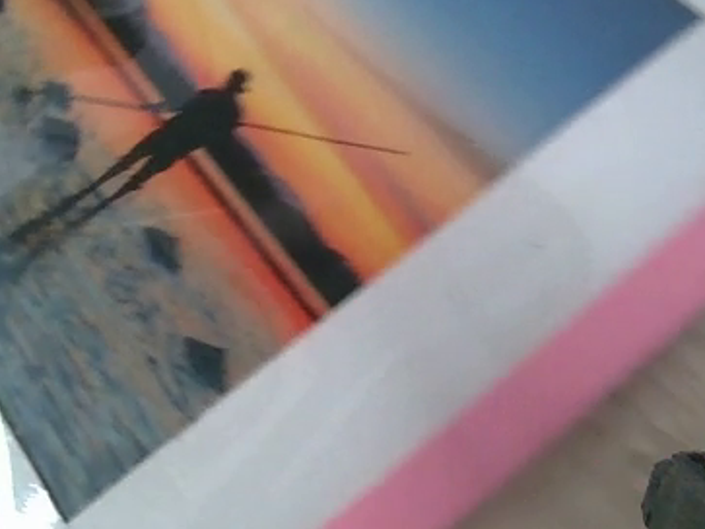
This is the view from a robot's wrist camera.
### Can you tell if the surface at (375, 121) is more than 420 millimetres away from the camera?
no

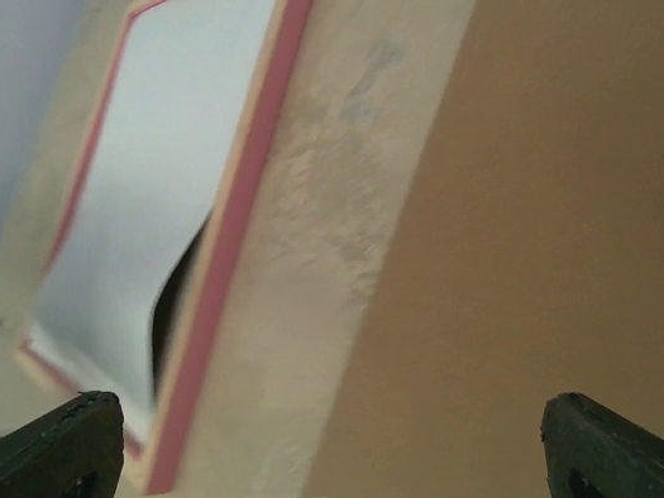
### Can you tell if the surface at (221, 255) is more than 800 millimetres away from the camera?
no

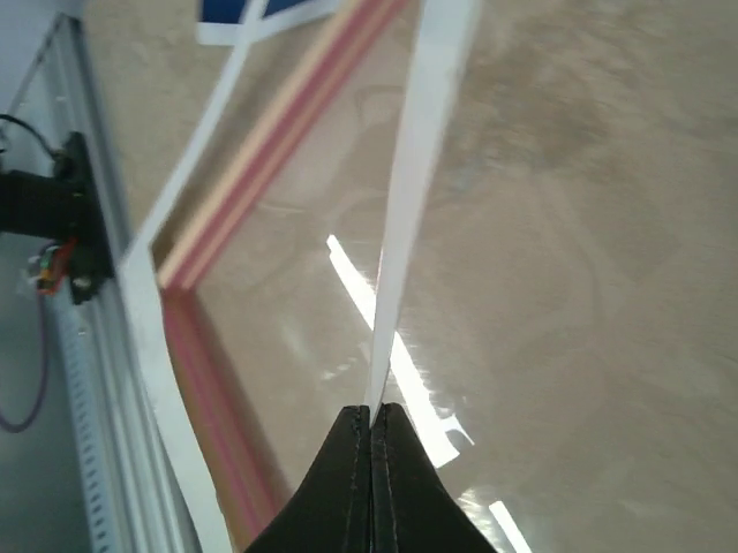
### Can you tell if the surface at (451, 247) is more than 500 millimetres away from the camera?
no

